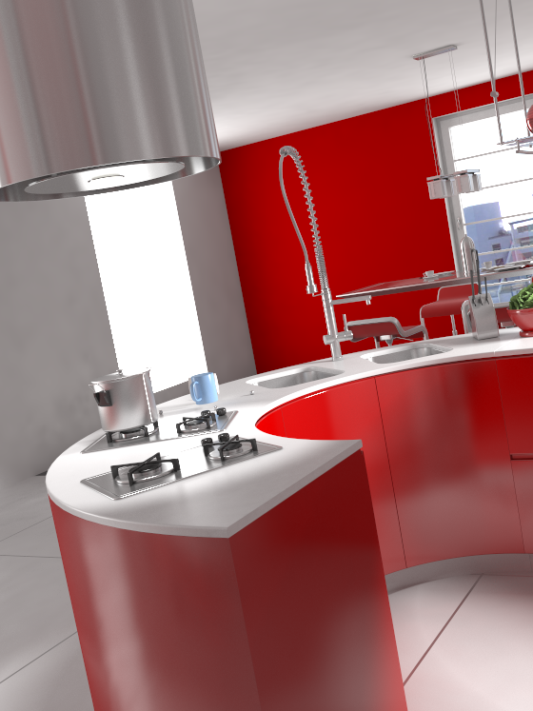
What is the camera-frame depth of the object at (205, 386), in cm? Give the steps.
Opposite edges: (203, 372), (203, 404)
Physical size across the view ≈ 11.3 cm
Size in pixels = 404 - 372 = 32 px
Focal length ≈ 840 px
Depth = focal length × physical size / size in pixels = 840 × 11.3 / 32 = 296.6 cm
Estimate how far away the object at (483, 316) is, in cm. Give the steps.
Opposite edges: (475, 294), (488, 338)
Physical size across the view ≈ 19.2 cm
Size in pixels = √((488 - 475)² + (338 - 294)²) = 46 px
Depth = focal length × physical size / size in pixels = 840 × 19.2 / 46 = 350.6 cm
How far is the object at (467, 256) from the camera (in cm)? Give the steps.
Opposite edges: (463, 236), (469, 275)
Physical size across the view ≈ 28.6 cm
Size in pixels = √((469 - 463)² + (275 - 236)²) = 39 px
Depth = focal length × physical size / size in pixels = 840 × 28.6 / 39 = 616.0 cm
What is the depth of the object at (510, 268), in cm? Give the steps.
Opposite edges: (491, 269), (526, 265)
Physical size across the view ≈ 24.2 cm
Size in pixels = √((526 - 491)² + (269 - 265)²) = 35 px
Depth = focal length × physical size / size in pixels = 840 × 24.2 / 35 = 580.8 cm
